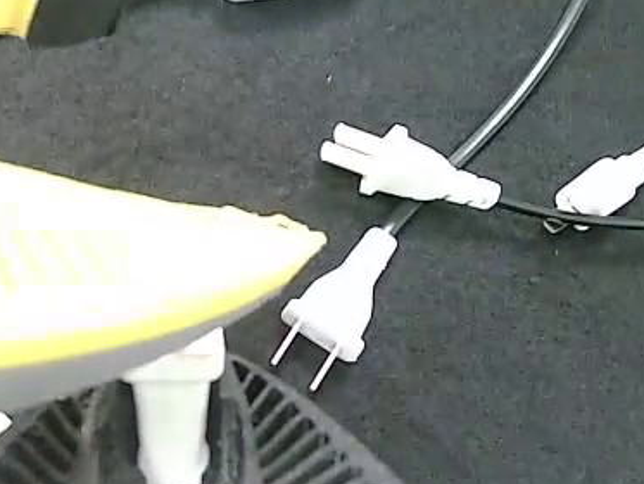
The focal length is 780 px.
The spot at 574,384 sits 23.9 cm from the camera.
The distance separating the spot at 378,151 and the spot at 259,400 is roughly 12.5 cm.
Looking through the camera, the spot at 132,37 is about 24.0 cm away.
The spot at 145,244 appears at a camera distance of 8.3 cm.
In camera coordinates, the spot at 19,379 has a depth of 6.8 cm.
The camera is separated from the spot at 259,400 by 11.5 cm.
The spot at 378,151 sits 22.7 cm from the camera.
